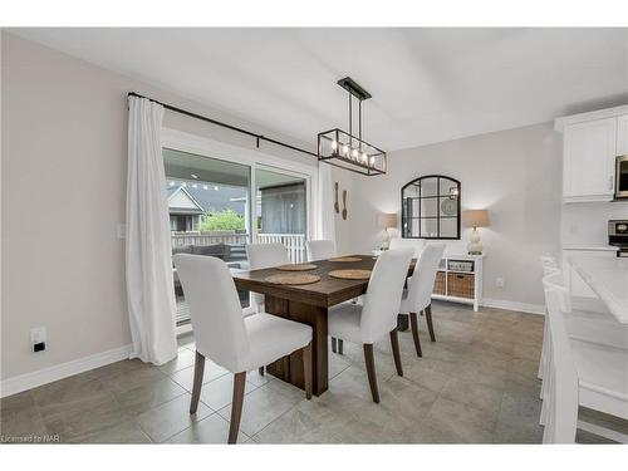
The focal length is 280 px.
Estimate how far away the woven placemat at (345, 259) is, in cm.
309.1
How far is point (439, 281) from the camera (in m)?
3.853
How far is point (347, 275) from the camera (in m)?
2.064
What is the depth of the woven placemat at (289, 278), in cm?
188.9
